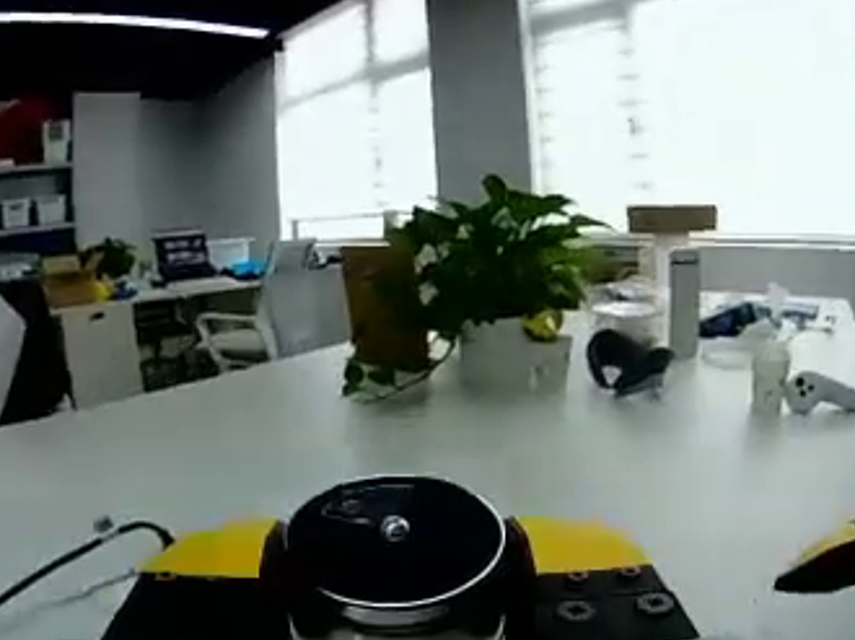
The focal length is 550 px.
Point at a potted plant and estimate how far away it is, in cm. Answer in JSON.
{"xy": [496, 273], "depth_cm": 89.2}
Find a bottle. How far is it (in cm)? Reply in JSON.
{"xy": [685, 260], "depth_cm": 97.2}
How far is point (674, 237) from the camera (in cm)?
160.8
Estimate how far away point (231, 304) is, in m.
3.21
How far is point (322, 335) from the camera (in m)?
1.81
